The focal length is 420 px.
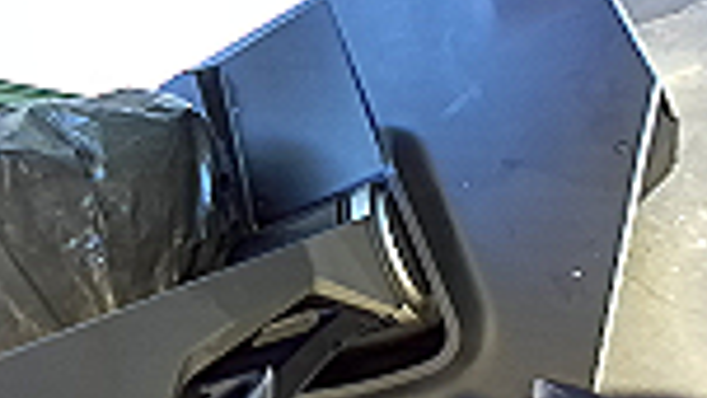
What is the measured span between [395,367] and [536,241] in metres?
0.16

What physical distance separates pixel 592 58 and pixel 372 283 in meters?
0.27

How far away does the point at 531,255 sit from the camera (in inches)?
14.24

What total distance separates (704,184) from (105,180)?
0.69 meters

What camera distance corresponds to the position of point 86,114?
32.9cm

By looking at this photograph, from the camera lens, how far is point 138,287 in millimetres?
302

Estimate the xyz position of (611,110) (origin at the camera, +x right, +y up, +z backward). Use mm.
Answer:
(213, 74, -353)

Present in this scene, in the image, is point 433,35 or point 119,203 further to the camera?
point 433,35

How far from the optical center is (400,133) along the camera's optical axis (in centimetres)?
42.2

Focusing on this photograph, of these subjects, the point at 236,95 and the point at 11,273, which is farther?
the point at 236,95

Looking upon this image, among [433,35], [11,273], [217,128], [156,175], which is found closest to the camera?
[11,273]

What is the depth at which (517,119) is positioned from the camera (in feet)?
1.25

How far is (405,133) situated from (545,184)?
136 millimetres

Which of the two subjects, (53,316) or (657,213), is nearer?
(53,316)

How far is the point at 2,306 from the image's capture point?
0.801 feet

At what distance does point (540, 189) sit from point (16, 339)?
388mm

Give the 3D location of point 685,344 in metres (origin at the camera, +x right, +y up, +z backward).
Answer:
(0.432, -0.189, -0.558)

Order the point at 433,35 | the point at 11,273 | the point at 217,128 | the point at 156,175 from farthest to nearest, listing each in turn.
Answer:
1. the point at 217,128
2. the point at 433,35
3. the point at 156,175
4. the point at 11,273

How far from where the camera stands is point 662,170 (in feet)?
1.28

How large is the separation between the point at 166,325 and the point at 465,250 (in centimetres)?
28.0

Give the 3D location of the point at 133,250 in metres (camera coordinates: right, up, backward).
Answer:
(-0.161, -0.038, -0.305)

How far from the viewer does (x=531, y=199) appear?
368 millimetres

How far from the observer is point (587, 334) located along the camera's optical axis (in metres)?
0.34
